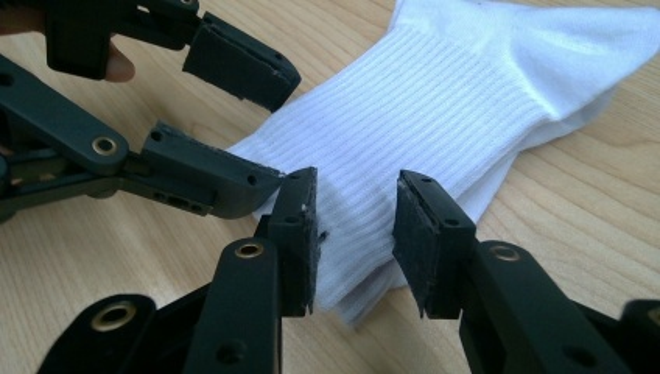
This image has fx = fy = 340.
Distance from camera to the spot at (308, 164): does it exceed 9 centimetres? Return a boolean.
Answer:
true
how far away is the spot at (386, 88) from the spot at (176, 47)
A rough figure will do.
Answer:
8 centimetres
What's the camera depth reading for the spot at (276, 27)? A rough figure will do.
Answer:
20 centimetres
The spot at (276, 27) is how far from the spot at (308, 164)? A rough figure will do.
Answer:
12 centimetres
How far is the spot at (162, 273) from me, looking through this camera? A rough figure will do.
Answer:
13 centimetres
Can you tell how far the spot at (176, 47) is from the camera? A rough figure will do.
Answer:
13 centimetres
